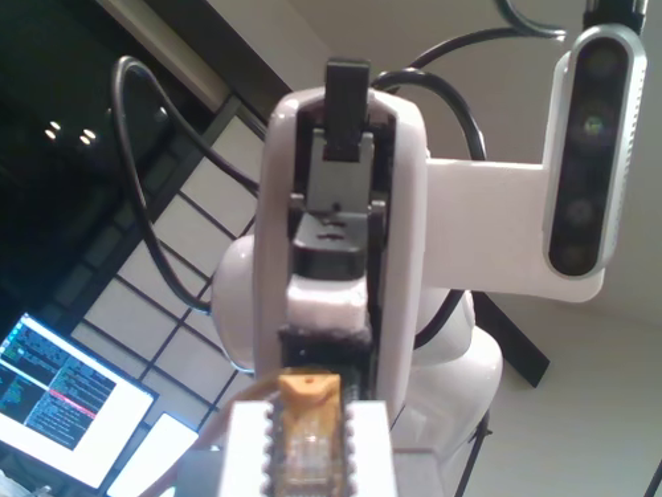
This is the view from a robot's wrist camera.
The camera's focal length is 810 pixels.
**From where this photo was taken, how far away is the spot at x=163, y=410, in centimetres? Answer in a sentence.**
Relative to the camera, the spot at x=163, y=410 sits at a depth of 264.2 centimetres.

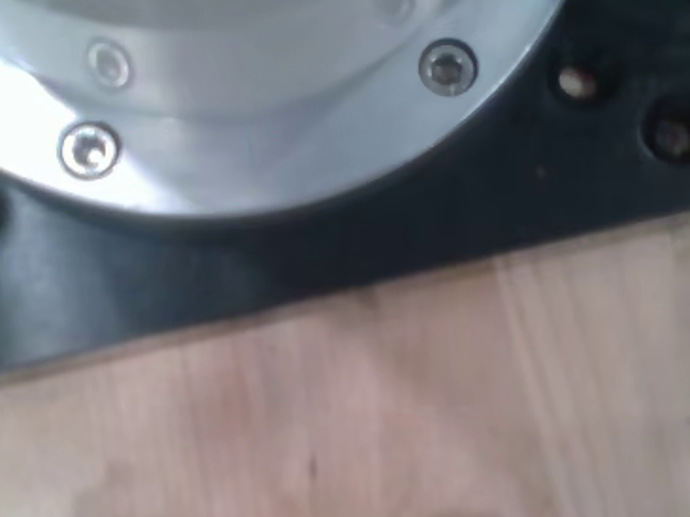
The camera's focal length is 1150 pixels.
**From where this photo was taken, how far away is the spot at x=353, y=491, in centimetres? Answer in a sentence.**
Relative to the camera, the spot at x=353, y=491 sits at a depth of 17.8 centimetres.

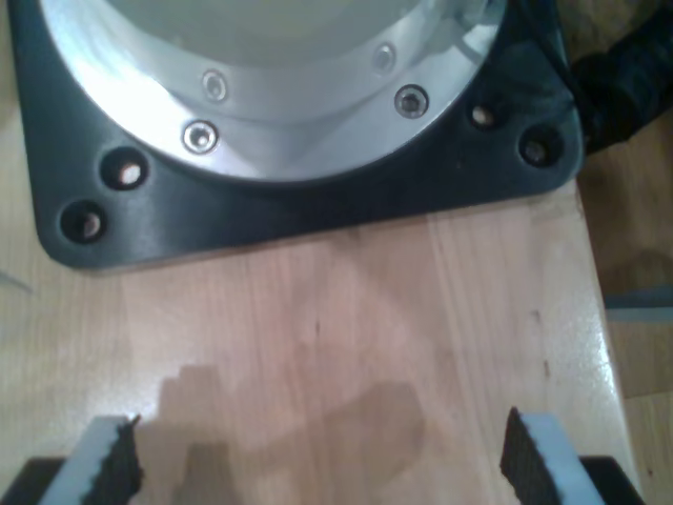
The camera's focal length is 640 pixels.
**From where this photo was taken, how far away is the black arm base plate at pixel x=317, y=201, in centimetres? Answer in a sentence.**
Relative to the camera, the black arm base plate at pixel x=317, y=201 sits at a depth of 16.0 centimetres.

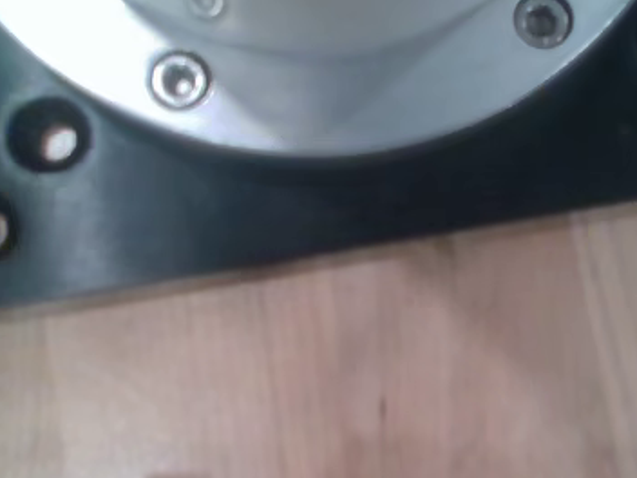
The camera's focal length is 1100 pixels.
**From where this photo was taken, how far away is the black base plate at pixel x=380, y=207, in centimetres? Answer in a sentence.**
Relative to the camera, the black base plate at pixel x=380, y=207 sits at a depth of 16.2 centimetres.

